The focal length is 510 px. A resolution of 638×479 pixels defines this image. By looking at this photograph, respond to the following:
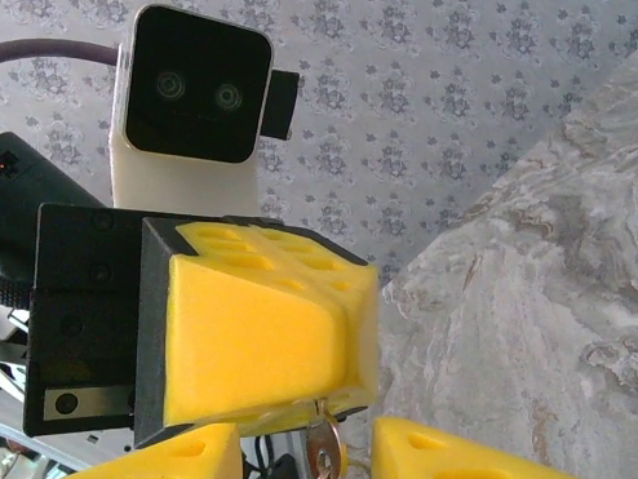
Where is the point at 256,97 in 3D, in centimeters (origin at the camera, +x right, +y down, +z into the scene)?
(-2.0, -4.5, 16.2)

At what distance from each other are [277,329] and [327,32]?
0.617 meters

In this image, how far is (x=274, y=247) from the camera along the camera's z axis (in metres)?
0.124

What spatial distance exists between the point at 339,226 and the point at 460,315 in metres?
0.248

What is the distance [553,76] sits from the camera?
70.5cm

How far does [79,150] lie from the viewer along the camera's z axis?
0.637 meters

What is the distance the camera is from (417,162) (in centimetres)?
71.2

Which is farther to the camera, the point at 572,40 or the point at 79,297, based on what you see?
the point at 572,40

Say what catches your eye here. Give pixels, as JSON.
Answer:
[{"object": "key", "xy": [327, 448]}]

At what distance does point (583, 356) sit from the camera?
0.391 m

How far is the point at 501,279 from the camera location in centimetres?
52.1

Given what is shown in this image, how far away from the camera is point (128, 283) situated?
14.6 cm

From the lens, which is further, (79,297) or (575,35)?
(575,35)

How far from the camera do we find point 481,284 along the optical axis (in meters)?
0.540

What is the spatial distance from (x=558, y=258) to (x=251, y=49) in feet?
1.368

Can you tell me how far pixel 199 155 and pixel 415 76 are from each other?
57.1 centimetres

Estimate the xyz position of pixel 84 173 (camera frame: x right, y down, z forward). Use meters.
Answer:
(-0.306, -0.086, 0.647)

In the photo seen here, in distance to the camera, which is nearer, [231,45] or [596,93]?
[231,45]
